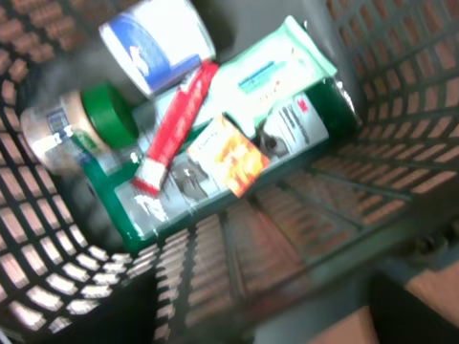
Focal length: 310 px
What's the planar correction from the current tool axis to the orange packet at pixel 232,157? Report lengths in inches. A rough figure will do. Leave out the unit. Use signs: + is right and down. (-1, 2)
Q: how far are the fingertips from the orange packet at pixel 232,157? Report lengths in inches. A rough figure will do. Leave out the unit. 9
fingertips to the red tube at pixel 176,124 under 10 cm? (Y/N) N
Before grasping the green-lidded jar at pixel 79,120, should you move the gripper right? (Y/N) N
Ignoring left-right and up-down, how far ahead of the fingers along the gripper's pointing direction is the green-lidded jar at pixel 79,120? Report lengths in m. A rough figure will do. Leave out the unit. 0.20
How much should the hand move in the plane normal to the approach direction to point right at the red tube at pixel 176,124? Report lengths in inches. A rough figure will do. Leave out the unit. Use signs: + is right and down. (-4, 1)
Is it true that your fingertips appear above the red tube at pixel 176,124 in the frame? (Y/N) N
